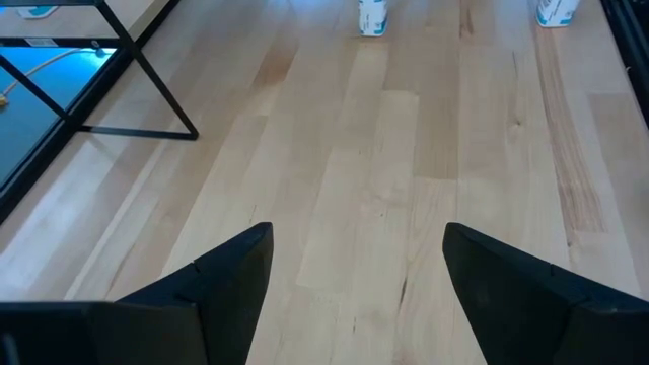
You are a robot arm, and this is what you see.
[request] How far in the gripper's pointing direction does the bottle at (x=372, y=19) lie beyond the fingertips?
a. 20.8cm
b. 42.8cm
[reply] b
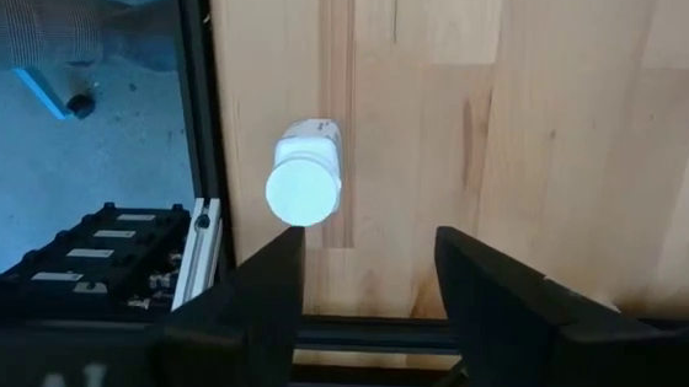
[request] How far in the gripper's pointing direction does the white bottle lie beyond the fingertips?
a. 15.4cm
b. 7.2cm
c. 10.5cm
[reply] c
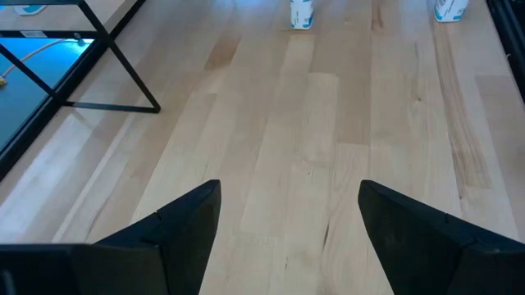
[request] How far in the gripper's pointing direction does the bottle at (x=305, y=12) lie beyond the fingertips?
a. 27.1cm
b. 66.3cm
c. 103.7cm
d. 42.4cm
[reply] d
